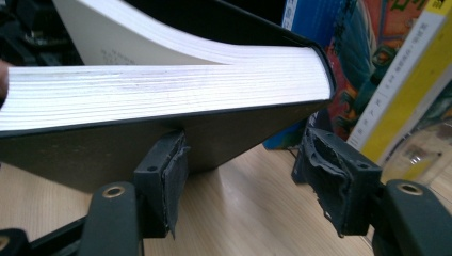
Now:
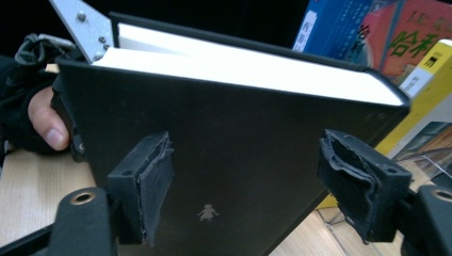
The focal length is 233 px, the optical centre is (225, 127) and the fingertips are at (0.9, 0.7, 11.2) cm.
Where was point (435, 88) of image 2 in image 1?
[449, 33]
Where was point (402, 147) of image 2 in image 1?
[421, 115]
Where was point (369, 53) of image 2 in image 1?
[364, 11]
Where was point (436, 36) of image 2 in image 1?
out of view
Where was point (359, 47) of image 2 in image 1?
[352, 5]
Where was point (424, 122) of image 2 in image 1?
[443, 80]
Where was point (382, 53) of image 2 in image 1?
[380, 9]
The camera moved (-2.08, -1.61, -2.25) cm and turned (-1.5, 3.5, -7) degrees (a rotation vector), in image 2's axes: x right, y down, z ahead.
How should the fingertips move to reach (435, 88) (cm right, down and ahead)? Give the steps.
Match in image 1: (449, 33)
Lens distortion: small
Without the rotation = (449, 33) rotated by (1.5, -3.5, 7) degrees = (434, 57)
Disparity in y = 57 - 88 = -31 px
Pixels from centre = 57 - 127 = -70 px
Depth = (focal length * move down - pixels from centre * move ahead) / disparity = (233 * (-1.61) - (-70) * (-2.25)) / (-31) = (-375.13 - 157.5) / (-31) = -532.63 / (-31) = 17.2 cm
Right of the camera: about 15.7 cm
Down from the camera: about -3.0 cm
Offset = (right, down, depth) - fingertips = (15.7, -3.0, 17.2) - (0.9, 0.7, 11.2) = (14.8, -3.7, 6.0) cm
Between the fingers? no
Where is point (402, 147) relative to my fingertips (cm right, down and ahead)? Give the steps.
Match in image 1: (421, 115)
Lens distortion: small
Without the rotation = (421, 115) rotated by (1.5, -3.5, 7) degrees = (398, 132)
Disparity in y = 132 - 147 = -15 px
Pixels from centre = 132 - 127 = 5 px
Depth = (focal length * move down - pixels from centre * move ahead) / disparity = (233 * (-1.61) - 5 * (-2.25)) / (-15) = (-375.13 - (-11.25)) / (-15) = -363.88 / (-15) = 24.3 cm
Right of the camera: about 18.7 cm
Down from the camera: about 2.1 cm
Offset = (right, down, depth) - fingertips = (18.7, 2.1, 24.3) - (0.9, 0.7, 11.2) = (17.8, 1.4, 13.1) cm
Between the fingers? no
